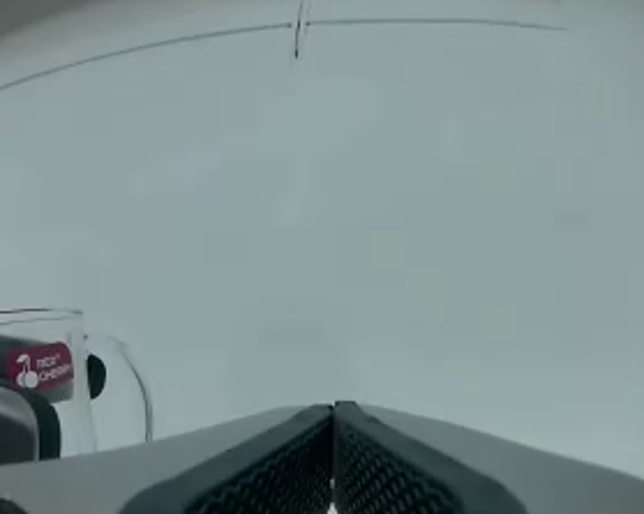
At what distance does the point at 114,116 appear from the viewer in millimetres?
1017

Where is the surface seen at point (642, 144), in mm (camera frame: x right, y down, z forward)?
(895, -301, 726)

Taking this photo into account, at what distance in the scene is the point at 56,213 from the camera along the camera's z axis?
0.96 meters

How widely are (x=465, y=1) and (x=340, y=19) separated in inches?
16.76

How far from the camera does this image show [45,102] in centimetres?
111.8

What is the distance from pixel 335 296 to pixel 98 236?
2.324ft

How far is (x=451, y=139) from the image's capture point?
81.8 cm

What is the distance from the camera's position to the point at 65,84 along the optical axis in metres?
1.12

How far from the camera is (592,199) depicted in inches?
28.48

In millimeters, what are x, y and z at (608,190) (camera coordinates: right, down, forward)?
(727, -160, 721)

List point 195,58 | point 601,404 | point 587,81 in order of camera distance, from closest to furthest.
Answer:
point 601,404 < point 587,81 < point 195,58

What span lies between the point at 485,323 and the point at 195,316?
0.67m

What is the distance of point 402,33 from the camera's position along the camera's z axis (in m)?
0.92

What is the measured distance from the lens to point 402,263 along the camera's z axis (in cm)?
76.6

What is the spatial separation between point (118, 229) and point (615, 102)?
148.0 centimetres

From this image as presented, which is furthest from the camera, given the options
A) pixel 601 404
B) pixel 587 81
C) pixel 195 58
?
pixel 195 58

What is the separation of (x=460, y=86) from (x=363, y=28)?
364 mm

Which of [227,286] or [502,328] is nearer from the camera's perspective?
[502,328]

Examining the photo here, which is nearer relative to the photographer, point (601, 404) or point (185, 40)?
point (601, 404)

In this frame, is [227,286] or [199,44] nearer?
[227,286]

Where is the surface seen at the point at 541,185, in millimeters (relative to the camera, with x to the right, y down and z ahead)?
(537, -170, 754)

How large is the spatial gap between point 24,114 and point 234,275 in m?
1.25

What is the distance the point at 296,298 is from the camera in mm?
787
